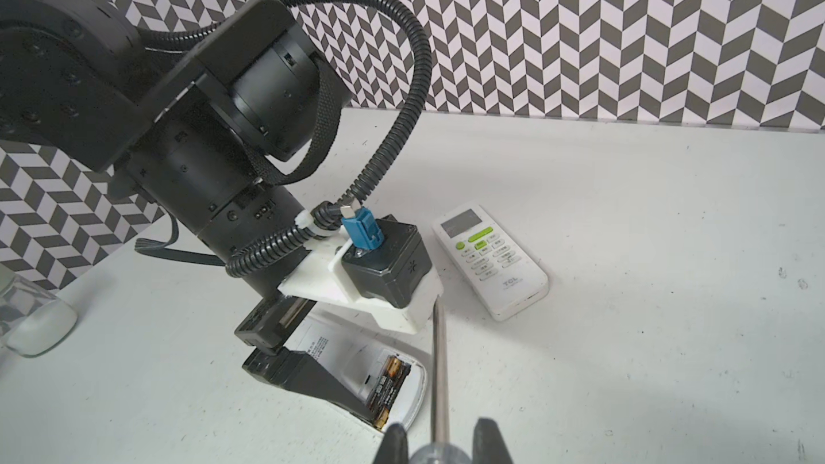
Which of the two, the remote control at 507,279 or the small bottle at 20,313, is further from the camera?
The small bottle
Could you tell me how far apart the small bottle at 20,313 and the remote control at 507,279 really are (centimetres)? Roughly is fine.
Around 54 centimetres
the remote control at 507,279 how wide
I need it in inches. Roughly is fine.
Around 2 inches
